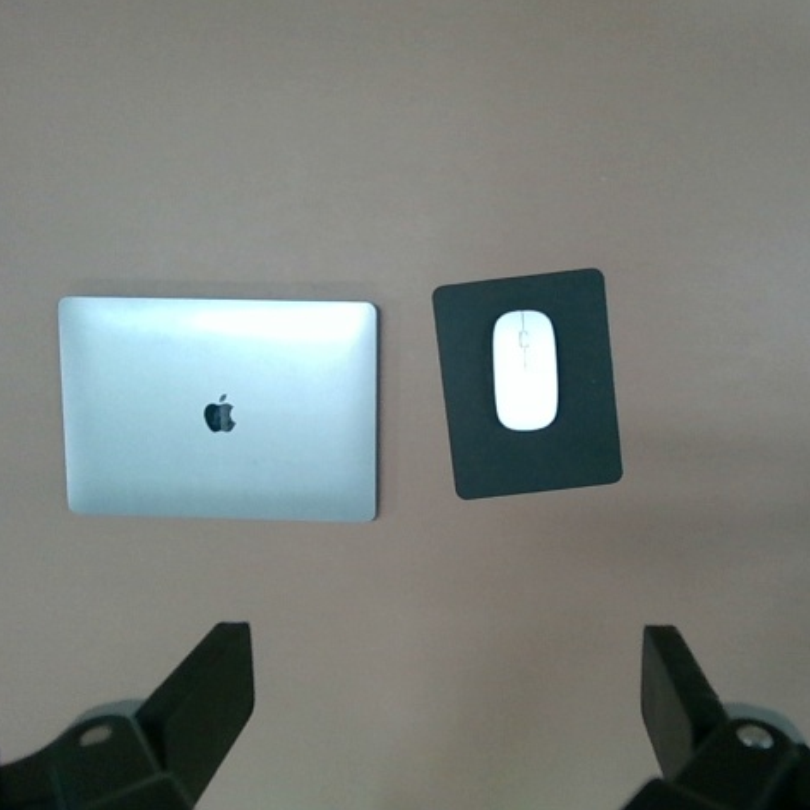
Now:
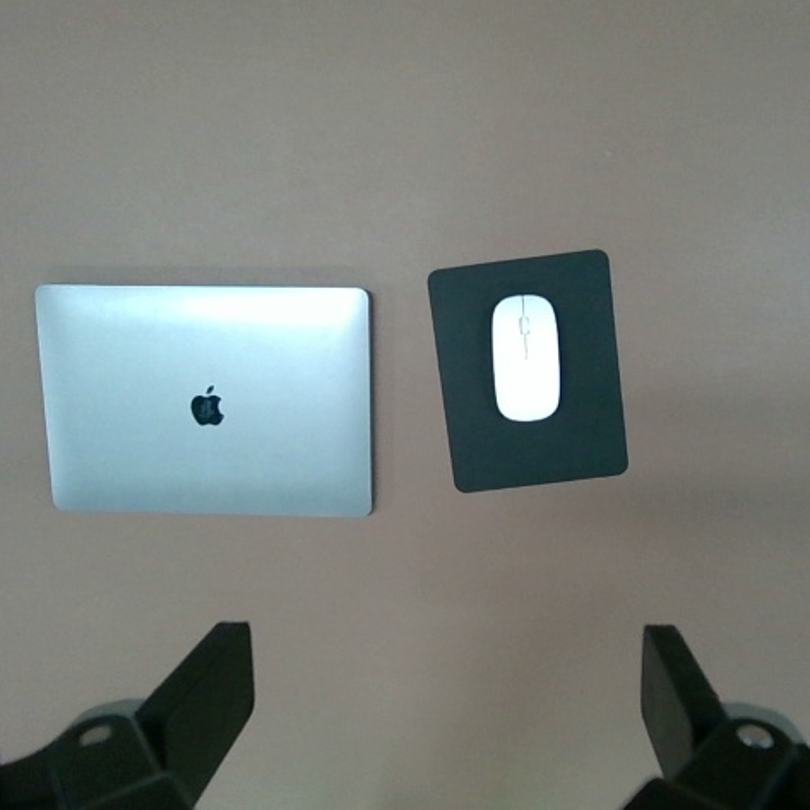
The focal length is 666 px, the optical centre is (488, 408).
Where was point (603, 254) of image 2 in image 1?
[599, 272]
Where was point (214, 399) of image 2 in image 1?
[227, 407]
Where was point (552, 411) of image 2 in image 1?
[550, 422]
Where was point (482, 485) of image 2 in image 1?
[482, 492]
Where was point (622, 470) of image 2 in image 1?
[617, 479]
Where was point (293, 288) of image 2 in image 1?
[304, 302]
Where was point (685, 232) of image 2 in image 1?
[677, 252]
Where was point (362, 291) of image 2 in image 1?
[370, 306]
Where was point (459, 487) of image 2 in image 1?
[460, 494]
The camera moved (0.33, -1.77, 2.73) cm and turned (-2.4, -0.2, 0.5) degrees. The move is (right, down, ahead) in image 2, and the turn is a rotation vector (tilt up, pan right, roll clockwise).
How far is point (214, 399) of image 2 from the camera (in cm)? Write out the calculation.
Match in image 1: (227, 407)
Lens distortion: small
Without the rotation = (227, 407) rotated by (2.4, 0.2, -0.5) degrees = (229, 381)
Disparity in y = 381 − 399 = -18 px
Pixels from centre = 381 − 408 = -27 px
Depth = (focal length × move down − pixels from centre × move ahead) ÷ disparity = (666 × (-1.77) − (-27) × 2.73) ÷ (-18) = (-1178.82 − (-73.71)) ÷ (-18) = -1105.11 ÷ (-18) = 61.4 cm
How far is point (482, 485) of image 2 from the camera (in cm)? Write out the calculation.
Match in image 1: (482, 492)
Lens distortion: small
Without the rotation = (482, 492) rotated by (2.4, 0.2, -0.5) degrees = (485, 464)
Disparity in y = 464 − 485 = -21 px
Pixels from centre = 464 − 408 = 56 px
Depth = (focal length × move down − pixels from centre × move ahead) ÷ disparity = (666 × (-1.77) − 56 × 2.73) ÷ (-21) = (-1178.82 − 152.88) ÷ (-21) = -1331.7 ÷ (-21) = 63.4 cm
